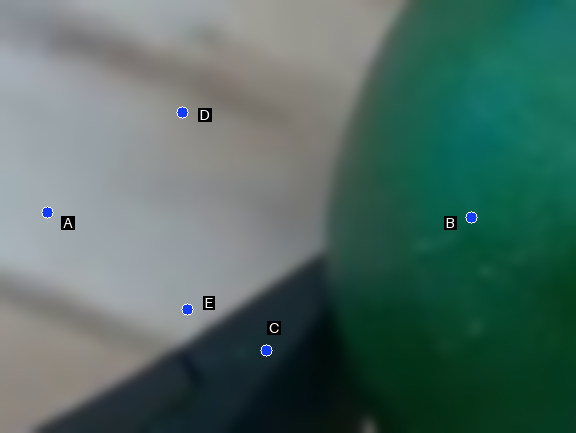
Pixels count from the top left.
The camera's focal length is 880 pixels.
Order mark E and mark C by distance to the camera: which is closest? Mark C
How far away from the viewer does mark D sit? 4.5 in
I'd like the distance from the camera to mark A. 4.9 in
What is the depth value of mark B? 2.8 in
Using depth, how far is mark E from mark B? 2.5 in
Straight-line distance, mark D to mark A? 0.9 in
